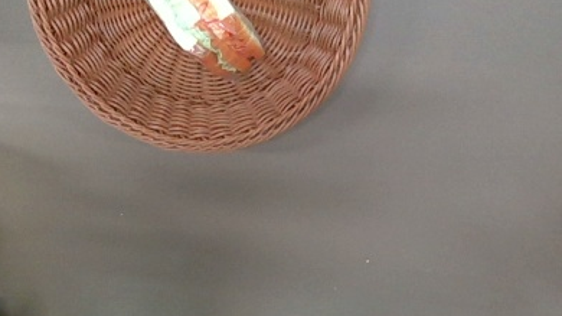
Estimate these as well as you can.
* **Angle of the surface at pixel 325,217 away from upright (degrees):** 90
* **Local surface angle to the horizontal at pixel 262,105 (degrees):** 55
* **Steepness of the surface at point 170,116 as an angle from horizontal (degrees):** 62
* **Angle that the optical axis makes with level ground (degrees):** 70
